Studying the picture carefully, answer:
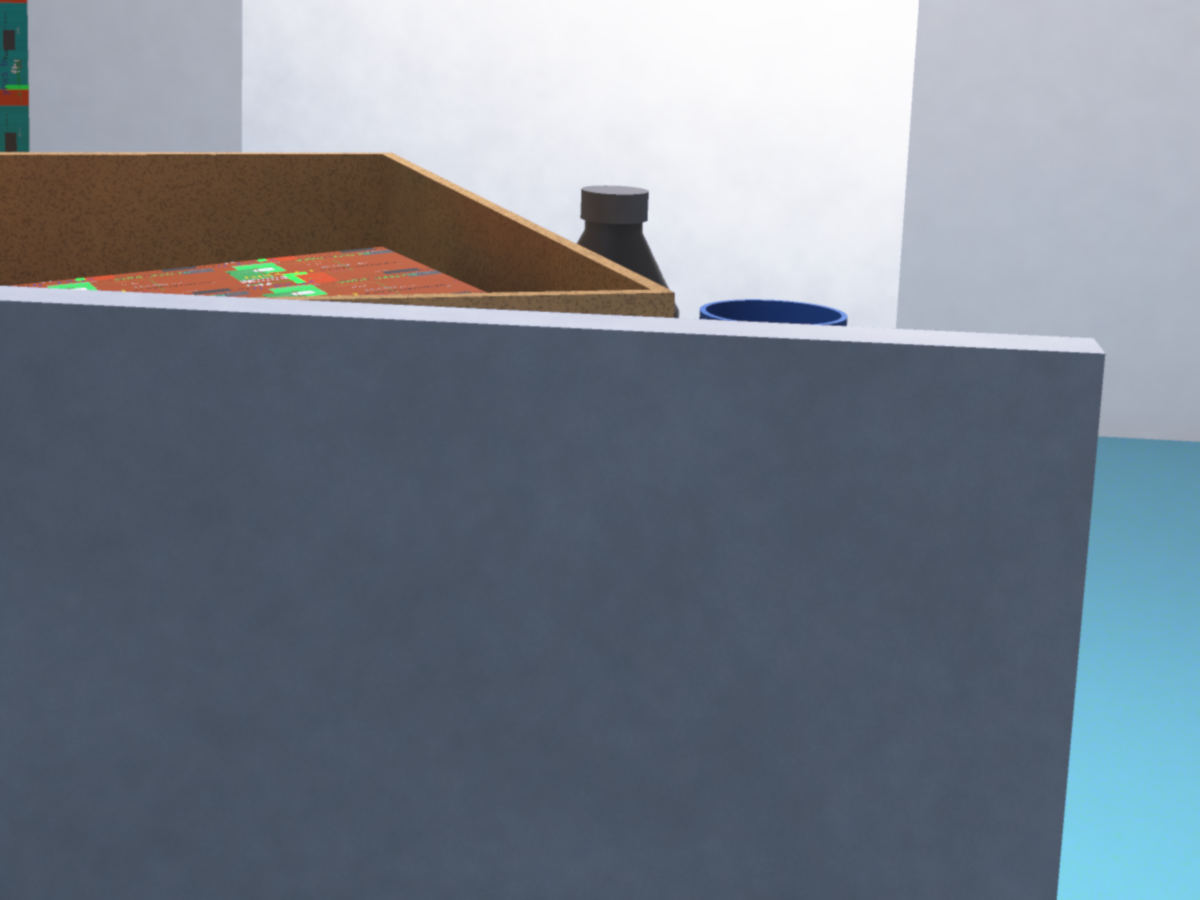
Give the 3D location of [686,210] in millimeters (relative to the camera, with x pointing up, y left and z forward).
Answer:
(253, -91, 2599)

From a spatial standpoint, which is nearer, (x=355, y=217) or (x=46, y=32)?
(x=355, y=217)

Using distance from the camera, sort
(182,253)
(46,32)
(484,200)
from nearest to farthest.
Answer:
(484,200) → (182,253) → (46,32)

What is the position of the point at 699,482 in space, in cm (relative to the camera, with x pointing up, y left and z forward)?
(-0.8, -2.5, 61.4)

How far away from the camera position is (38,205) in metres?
1.165

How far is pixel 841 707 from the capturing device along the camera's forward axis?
0.626 metres

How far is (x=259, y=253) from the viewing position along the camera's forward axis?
1205 millimetres

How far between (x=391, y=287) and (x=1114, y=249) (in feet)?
12.199

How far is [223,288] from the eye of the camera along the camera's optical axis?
99.2cm

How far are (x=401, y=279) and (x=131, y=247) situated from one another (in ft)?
0.813

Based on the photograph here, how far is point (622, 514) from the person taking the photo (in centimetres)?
61.7

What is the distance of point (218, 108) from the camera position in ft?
15.056

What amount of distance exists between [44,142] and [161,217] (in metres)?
3.574

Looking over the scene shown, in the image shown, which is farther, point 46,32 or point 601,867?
point 46,32

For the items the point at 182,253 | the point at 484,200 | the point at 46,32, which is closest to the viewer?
the point at 484,200

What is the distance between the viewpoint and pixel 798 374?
1.991 feet

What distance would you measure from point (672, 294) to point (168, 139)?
3883 millimetres

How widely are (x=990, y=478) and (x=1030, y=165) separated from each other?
398.8 cm

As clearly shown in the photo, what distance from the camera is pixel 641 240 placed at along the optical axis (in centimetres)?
108.2

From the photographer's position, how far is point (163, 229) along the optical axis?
46.72 inches

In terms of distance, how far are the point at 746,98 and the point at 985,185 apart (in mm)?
2029

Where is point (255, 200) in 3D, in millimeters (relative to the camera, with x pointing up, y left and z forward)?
(122, 168, 1198)

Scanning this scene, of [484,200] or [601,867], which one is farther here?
[484,200]
